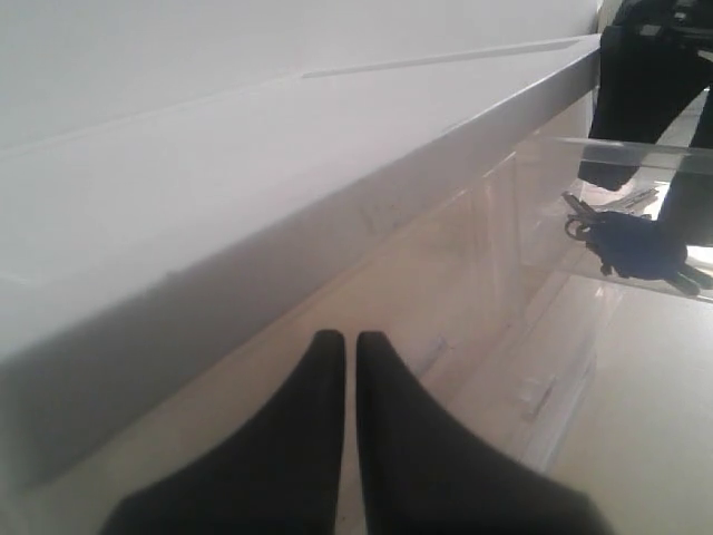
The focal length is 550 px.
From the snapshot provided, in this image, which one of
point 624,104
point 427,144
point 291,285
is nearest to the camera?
point 291,285

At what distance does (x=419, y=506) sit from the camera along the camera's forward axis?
5.2 centimetres

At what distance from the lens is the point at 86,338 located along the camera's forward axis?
3.05 inches

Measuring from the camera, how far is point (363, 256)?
0.426 feet

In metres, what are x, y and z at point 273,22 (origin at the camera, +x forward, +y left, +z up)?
(0.410, 0.060, 0.164)

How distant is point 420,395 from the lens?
0.083 meters

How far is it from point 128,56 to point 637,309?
440 mm

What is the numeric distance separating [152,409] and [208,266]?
2.4 centimetres

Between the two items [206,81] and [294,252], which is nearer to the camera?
[294,252]

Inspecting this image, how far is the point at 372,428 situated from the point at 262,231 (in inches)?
1.70

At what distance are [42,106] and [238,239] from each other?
0.249m

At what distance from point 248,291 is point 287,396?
2.3cm

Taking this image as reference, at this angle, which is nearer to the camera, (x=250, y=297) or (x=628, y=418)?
(x=250, y=297)

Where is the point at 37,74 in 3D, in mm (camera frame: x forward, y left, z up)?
(286, 164, 87)

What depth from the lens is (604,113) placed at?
11.21 inches

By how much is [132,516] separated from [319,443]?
2.5 centimetres

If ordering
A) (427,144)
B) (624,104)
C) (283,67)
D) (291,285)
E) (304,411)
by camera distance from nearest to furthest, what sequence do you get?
(304,411) → (291,285) → (427,144) → (624,104) → (283,67)

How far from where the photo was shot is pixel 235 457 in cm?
6.7

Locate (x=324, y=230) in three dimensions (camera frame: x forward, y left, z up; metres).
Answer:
(0.118, 0.006, 0.003)

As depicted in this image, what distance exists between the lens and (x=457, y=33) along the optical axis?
2.083 ft

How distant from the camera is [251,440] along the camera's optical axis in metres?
0.072

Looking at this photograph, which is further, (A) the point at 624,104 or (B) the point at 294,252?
(A) the point at 624,104

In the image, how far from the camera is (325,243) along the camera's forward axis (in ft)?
0.388
